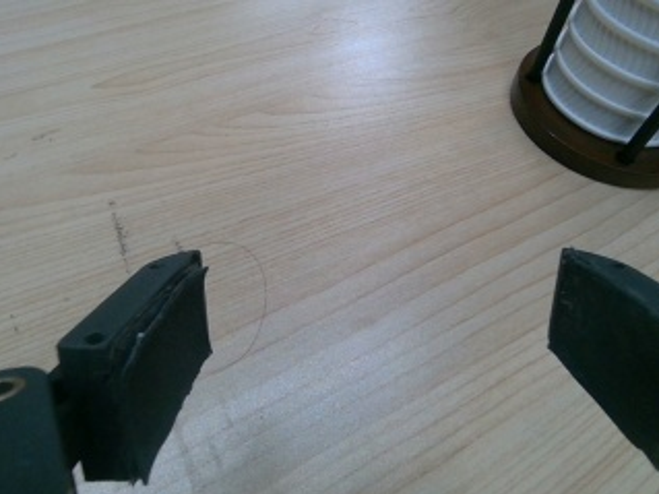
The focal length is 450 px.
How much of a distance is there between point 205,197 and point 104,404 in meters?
0.144

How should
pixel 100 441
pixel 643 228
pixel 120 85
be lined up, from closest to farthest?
pixel 100 441
pixel 643 228
pixel 120 85

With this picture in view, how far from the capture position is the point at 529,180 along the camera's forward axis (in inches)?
8.40

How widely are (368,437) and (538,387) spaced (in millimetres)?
64

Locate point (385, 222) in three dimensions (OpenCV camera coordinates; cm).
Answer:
(2.4, -1.1, 19.6)

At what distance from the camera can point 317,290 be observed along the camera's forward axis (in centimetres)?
17.7

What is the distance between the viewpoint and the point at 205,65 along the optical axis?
24.8 cm

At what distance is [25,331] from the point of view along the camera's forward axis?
0.163 m

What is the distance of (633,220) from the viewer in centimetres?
20.4

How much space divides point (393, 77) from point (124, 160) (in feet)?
0.483

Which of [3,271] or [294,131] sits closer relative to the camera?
[3,271]

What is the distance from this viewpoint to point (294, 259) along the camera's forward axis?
0.184m

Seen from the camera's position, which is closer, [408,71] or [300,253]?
[300,253]

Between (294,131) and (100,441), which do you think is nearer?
(100,441)

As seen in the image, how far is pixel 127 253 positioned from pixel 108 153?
5.8cm

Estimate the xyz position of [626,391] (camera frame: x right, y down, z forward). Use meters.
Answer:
(0.051, 0.025, 0.075)

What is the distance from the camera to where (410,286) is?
18.0 centimetres

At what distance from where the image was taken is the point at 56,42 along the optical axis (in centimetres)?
25.3

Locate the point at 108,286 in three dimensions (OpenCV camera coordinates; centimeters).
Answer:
(-8.6, 1.5, 17.4)

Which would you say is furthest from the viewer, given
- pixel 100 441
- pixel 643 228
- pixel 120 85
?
pixel 120 85

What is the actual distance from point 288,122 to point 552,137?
13.0 cm

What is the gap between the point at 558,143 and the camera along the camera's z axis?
216 millimetres

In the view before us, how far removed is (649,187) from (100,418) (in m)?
0.243
